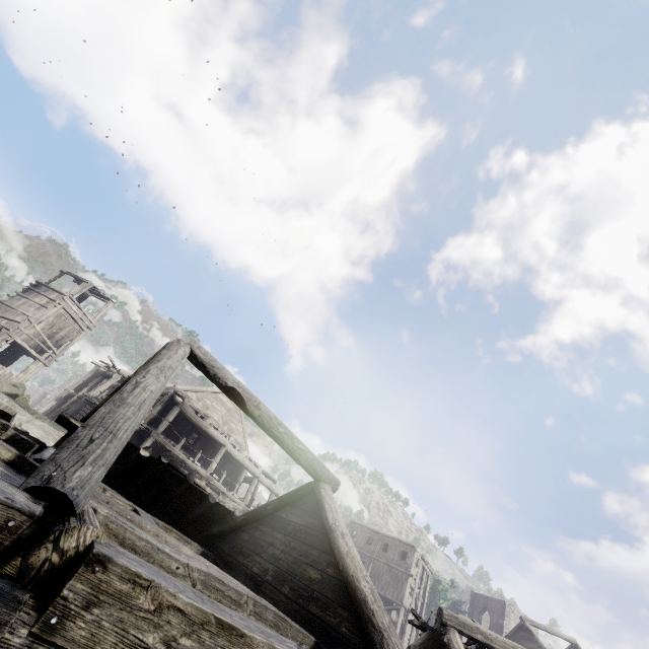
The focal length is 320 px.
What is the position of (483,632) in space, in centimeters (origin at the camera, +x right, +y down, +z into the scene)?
(485, 940, 991)

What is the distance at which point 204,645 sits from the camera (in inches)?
82.1

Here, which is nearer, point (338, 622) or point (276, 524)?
point (338, 622)

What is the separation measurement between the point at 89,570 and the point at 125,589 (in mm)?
241

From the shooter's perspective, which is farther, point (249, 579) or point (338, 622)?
point (249, 579)

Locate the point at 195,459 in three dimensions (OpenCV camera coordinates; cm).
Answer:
(-814, 852, 2042)

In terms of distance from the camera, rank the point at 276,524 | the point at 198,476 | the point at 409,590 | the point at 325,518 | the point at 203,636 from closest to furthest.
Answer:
the point at 203,636 < the point at 325,518 < the point at 276,524 < the point at 198,476 < the point at 409,590

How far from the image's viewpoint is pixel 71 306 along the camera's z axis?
23.2 m

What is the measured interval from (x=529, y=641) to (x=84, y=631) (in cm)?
4192

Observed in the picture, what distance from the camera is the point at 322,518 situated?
6879 millimetres

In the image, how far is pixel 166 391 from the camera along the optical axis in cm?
2214

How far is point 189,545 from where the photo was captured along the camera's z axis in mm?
7652

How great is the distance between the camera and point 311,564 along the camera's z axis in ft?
20.5

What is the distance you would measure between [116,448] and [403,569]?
4440 cm

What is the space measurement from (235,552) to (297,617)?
3.10m

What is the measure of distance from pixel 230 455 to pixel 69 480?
2273cm

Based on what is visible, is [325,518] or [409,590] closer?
[325,518]

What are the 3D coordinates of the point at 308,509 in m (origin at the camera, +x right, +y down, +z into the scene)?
(-0.37, 4.31, 7.55)

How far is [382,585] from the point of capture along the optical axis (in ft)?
119

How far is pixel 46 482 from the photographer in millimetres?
2215

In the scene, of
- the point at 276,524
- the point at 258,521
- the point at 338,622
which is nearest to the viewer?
the point at 338,622

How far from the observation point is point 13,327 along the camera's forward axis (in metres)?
20.5

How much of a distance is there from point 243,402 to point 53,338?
904 inches
